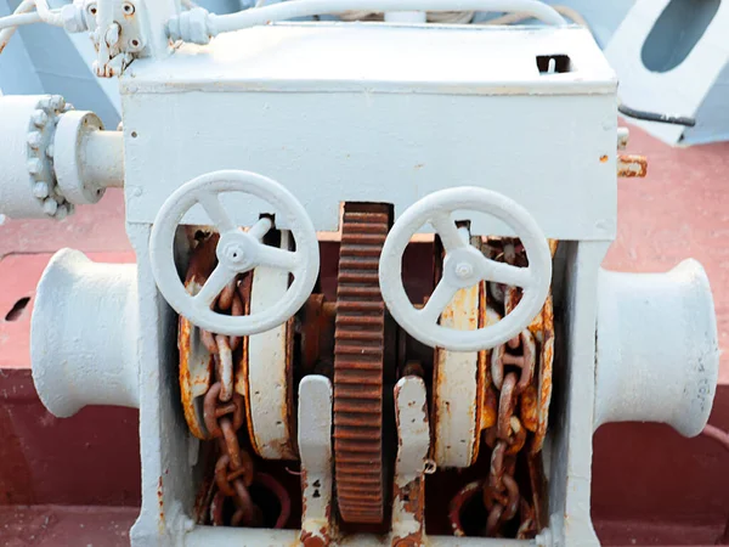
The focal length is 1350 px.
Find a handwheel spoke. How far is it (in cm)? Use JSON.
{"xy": [507, 274], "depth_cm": 243.7}
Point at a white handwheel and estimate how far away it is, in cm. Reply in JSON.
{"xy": [464, 269], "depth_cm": 241.3}
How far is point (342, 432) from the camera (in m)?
2.65
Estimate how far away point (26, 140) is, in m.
2.88
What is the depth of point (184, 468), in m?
3.02
